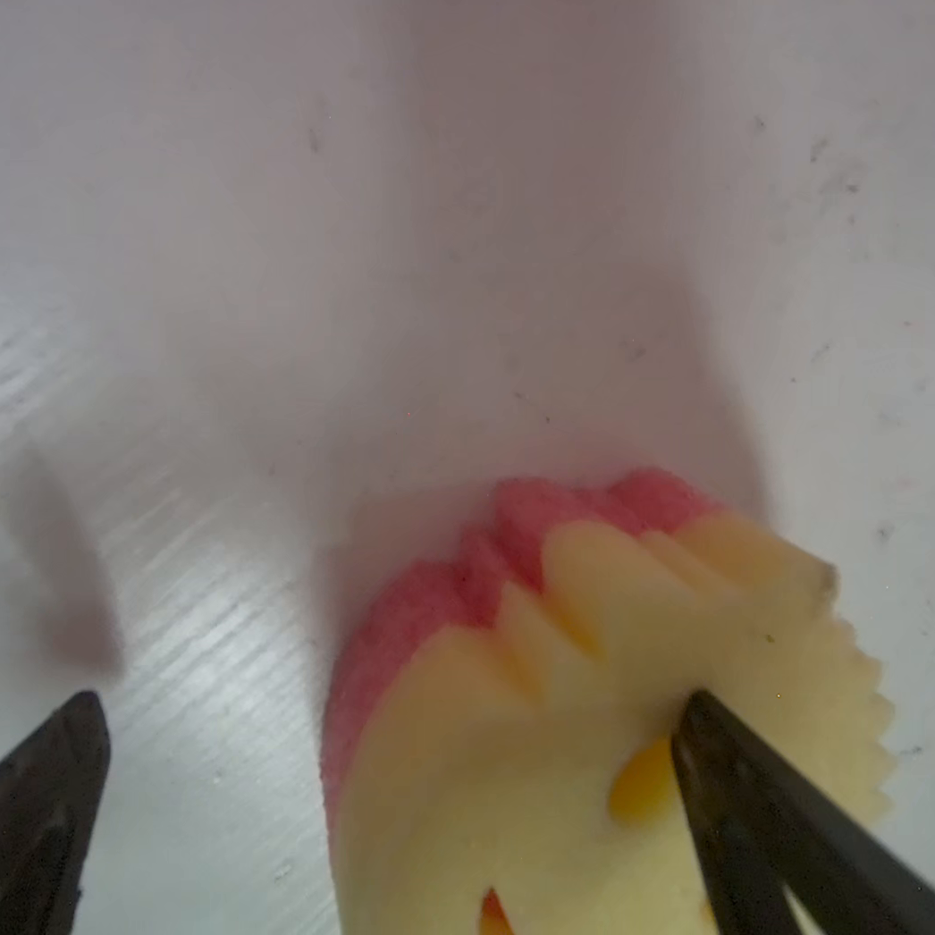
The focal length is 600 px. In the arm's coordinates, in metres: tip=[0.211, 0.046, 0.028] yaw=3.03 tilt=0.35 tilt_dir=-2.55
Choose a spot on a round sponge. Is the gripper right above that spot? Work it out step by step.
Round sponge: pixel (543, 743)
Going straight down, the gripper lands at: (382, 736)
Error right in the picture ≈ 0.017 m
Error up in the picture ≈ 0.009 m
Picture right, in the arm's axes = (cos(yaw), sin(yaw)) = (cos(3.03), sin(3.03)) = (-0.994, 0.111)
Picture up, in the arm's axes = (-sin(yaw), cos(yaw)) = (-0.111, -0.994)
Move = error right × picture right + error up × picture up = 0.017 × (-0.994, 0.111) + 0.009 × (-0.111, -0.994) = (-0.018, -0.007) m
New position = tip + move = (0.211, 0.046) + (-0.018, -0.007) = (0.193, 0.039) m
Distance to move = √((-0.018)² + (-0.007)²) = 0.019 m
Lined up (within 0.02 m)? 0.019 < 0.02, so yes
